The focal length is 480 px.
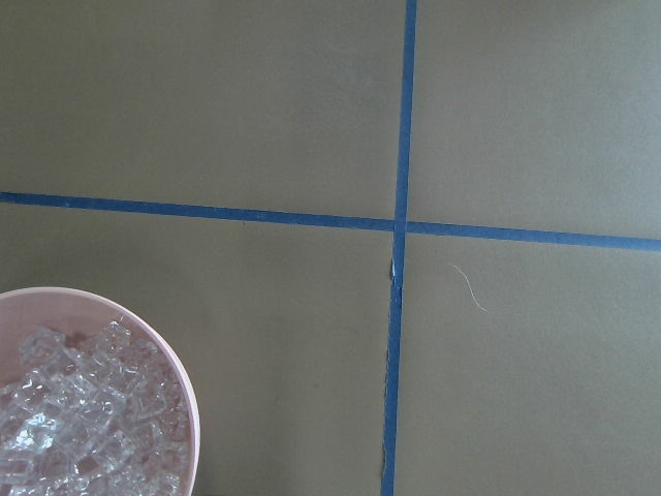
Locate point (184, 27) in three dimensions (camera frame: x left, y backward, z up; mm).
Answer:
(138, -446, 205)

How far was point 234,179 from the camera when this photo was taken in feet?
1.381

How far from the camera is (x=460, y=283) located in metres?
0.407

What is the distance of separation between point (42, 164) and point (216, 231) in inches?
6.55

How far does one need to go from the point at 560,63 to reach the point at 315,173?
0.829 feet

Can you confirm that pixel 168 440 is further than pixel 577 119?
No

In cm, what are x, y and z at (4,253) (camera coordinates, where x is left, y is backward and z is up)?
(27.9, -40.6, -0.6)

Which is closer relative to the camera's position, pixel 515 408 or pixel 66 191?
pixel 515 408

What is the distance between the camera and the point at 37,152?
422 mm

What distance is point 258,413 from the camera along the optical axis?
0.386m

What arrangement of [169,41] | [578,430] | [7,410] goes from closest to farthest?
1. [7,410]
2. [578,430]
3. [169,41]

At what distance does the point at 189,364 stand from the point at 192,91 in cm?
24.2

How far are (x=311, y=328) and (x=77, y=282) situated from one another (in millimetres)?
201

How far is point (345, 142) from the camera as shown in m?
0.429

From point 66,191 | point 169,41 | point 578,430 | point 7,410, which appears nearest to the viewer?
point 7,410

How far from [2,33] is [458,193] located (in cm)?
44.6

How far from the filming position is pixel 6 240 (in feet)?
1.340

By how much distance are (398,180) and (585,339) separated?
8.15 inches

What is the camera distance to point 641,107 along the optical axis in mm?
439

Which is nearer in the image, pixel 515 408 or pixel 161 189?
pixel 515 408

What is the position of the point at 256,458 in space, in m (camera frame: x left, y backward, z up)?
(0.060, -0.380, -0.169)

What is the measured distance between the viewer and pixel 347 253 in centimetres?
41.0

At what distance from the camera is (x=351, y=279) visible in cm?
40.7
